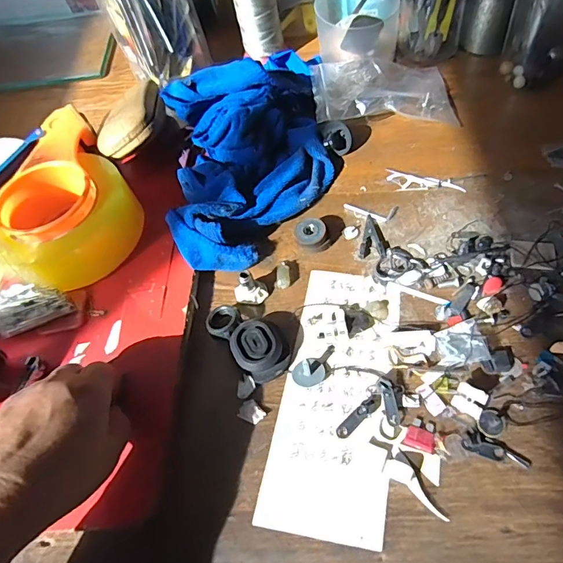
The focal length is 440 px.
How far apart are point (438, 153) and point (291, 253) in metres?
0.186

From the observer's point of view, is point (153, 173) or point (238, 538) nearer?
point (238, 538)

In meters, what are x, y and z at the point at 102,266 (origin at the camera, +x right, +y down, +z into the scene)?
(-0.152, -0.014, 0.398)

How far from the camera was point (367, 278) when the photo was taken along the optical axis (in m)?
0.373

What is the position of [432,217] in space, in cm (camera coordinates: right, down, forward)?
(14.1, -5.9, 39.5)

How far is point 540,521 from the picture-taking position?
0.837 feet

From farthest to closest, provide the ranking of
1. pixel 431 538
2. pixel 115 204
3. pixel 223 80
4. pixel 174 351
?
pixel 223 80 > pixel 115 204 > pixel 174 351 > pixel 431 538

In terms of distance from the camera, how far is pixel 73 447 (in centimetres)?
25.8

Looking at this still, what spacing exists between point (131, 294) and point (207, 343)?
8.3 cm

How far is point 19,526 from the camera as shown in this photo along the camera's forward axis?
226 mm

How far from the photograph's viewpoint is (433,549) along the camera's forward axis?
0.853 ft

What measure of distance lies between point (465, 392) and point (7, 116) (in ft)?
1.993

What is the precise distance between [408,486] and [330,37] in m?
0.478

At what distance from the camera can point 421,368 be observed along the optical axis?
0.318 metres

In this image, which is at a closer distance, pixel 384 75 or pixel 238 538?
pixel 238 538

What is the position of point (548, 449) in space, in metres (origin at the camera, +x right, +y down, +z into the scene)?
(0.175, 0.110, 0.277)

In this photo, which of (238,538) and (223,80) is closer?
(238,538)

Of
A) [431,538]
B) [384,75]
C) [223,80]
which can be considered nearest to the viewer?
[431,538]

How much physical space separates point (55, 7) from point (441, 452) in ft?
2.515

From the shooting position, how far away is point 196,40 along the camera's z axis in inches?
20.95

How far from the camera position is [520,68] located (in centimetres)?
45.9

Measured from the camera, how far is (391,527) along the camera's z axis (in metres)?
0.270

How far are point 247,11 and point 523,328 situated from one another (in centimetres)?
45.3
